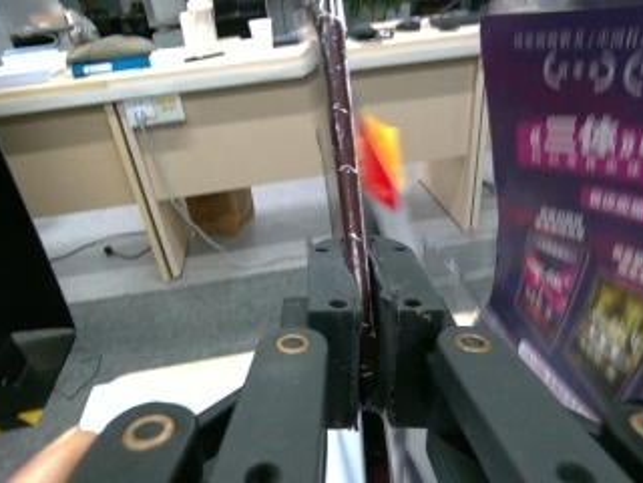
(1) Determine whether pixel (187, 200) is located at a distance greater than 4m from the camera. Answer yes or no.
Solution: no
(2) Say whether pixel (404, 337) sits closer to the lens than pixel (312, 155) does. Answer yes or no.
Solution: yes
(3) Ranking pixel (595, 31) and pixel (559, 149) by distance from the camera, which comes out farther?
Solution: pixel (559, 149)
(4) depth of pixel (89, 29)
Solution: 4.669m
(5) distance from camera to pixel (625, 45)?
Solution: 0.168m
